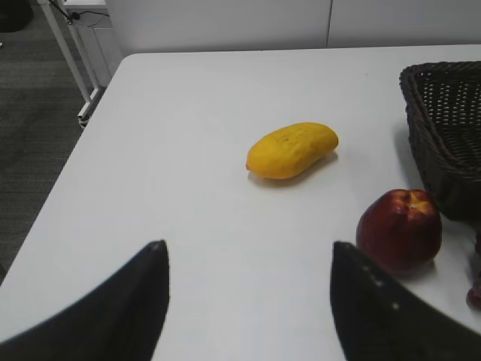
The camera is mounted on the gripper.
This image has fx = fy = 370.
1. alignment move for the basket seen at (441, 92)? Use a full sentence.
You point straight at the basket after moving 0.245 m to the right and 0.000 m up.
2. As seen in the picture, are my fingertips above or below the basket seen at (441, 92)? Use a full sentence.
In the picture, the fingertips are below the basket seen at (441, 92).
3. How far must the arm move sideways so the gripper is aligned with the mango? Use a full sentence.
Compared with the fingertips, the mango sits off to the side by 0.052 m to the right.
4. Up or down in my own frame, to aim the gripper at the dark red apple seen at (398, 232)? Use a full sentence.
In the tool frame, the vertical direction toward the dark red apple seen at (398, 232) is down.
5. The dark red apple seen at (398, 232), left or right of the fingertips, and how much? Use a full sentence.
Measured sideways from the fingers, the position of the dark red apple seen at (398, 232) is 0.140 m to the right.
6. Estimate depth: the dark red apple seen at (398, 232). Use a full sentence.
In this image, the depth of the dark red apple seen at (398, 232) is roughly 0.340 m.
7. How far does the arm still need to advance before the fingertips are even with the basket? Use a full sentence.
For the fingertips to be even with the basket, the arm must advance 0.372 m.
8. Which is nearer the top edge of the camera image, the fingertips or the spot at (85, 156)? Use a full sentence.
The spot at (85, 156) is closer to the top edge than the fingertips.
